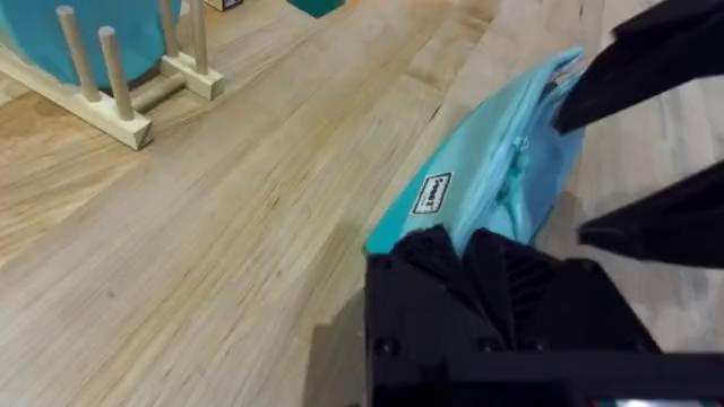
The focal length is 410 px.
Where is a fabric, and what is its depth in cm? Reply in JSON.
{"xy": [489, 181], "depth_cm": 19.9}
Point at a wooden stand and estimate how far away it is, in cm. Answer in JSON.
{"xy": [111, 113], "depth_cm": 24.7}
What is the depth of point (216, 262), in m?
0.226
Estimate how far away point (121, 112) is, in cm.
24.2
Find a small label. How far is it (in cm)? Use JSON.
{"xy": [428, 204], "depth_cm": 22.5}
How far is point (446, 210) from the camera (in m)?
0.207
